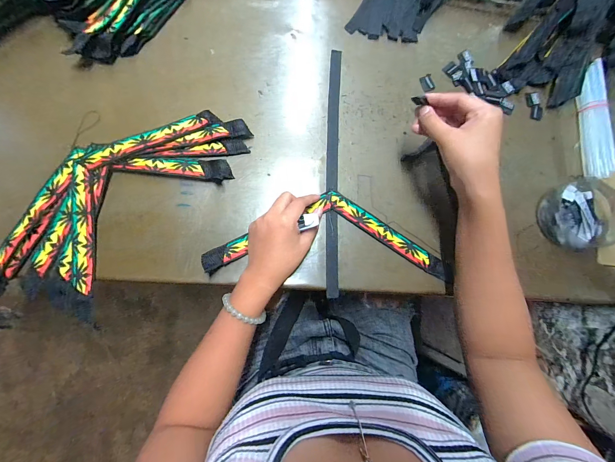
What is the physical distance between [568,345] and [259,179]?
60.9cm

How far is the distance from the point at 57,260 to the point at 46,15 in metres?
0.351

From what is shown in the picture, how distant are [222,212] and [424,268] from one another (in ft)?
0.965

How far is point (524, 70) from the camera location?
1.445 feet

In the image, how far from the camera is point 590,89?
1.418ft

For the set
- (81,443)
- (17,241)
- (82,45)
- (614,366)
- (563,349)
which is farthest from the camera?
(81,443)

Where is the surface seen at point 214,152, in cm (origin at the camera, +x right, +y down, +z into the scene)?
(-13.1, -11.1, 38.6)

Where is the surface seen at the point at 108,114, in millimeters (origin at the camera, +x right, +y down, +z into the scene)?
(-289, -169, 396)

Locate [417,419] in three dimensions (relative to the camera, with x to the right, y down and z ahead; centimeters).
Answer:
(10.0, 17.0, 24.7)

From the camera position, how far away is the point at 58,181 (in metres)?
0.361

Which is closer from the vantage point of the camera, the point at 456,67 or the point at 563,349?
the point at 456,67

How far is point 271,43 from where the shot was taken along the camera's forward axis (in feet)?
1.407

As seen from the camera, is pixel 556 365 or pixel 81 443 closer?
pixel 556 365

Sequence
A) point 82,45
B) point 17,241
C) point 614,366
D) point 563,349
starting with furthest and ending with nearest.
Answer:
point 563,349
point 614,366
point 82,45
point 17,241

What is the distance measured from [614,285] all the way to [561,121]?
26.6cm

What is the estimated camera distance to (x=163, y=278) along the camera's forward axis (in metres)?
0.363

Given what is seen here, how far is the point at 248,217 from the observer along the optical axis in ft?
1.258

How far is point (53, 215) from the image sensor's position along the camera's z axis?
1.174ft

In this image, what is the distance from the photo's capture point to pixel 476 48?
1.491 feet

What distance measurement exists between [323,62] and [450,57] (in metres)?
0.210

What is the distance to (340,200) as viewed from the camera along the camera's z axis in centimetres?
39.0

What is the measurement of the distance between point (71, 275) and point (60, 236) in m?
0.055

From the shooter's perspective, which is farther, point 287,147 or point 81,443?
point 81,443
